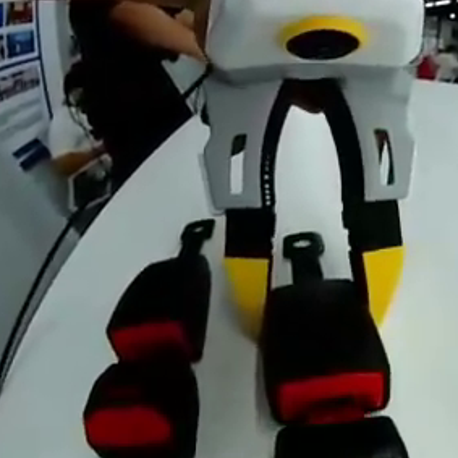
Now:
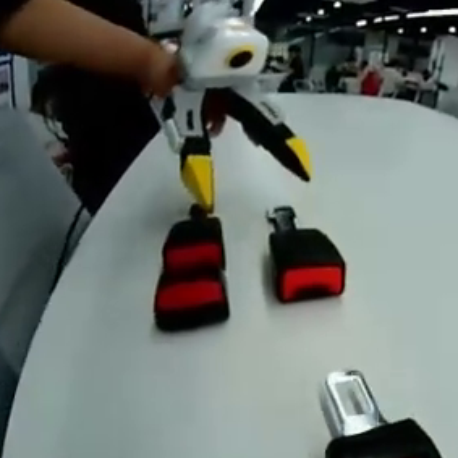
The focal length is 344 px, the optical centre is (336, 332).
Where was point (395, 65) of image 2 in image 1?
[451, 51]
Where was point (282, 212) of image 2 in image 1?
[301, 244]
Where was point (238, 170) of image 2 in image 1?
hidden
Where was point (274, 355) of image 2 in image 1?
out of view
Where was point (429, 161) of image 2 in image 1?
out of view
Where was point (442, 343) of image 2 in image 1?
out of view
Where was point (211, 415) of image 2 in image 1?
out of view
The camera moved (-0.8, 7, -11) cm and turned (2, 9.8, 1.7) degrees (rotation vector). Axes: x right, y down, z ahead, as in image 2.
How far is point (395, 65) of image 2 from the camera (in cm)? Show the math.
Same point in image 1: (451, 51)
Lens distortion: too large to triangulate
Depth by eye ≈ 442.1 cm
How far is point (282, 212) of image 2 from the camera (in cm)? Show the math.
Same point in image 1: (301, 244)
Lens distortion: too large to triangulate
Depth by eye ≈ 35.2 cm
